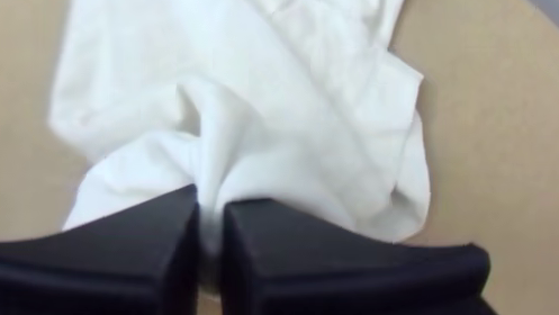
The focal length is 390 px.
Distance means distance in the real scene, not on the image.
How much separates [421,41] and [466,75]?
0.046 m

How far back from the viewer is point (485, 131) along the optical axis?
270 mm

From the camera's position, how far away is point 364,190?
23.4 centimetres

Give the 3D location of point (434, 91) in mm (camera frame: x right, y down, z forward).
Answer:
(120, -45, 276)

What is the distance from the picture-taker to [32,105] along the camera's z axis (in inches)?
11.46

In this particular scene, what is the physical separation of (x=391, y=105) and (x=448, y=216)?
0.095 metres

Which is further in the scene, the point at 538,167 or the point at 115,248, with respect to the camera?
the point at 538,167

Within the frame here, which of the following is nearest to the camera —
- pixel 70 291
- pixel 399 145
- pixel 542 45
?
pixel 70 291

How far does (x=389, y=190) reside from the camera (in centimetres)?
24.0

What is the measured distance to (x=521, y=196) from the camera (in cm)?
26.2

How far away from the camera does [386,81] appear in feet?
0.812

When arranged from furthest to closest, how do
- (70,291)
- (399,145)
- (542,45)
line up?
(542,45) > (399,145) > (70,291)

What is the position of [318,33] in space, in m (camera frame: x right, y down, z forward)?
(0.028, -0.081, 0.248)

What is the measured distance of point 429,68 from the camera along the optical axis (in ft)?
0.911

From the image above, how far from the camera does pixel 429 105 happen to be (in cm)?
27.4

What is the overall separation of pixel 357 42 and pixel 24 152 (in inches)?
11.34

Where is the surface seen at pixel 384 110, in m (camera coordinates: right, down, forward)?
(0.069, -0.028, 0.246)

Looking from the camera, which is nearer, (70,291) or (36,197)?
(70,291)

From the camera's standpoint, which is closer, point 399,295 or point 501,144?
point 399,295

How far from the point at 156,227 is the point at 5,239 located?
1.015 ft

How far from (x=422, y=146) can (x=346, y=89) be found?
6.4cm

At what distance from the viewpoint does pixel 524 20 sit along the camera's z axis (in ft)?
0.913

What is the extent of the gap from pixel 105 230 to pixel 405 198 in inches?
8.49
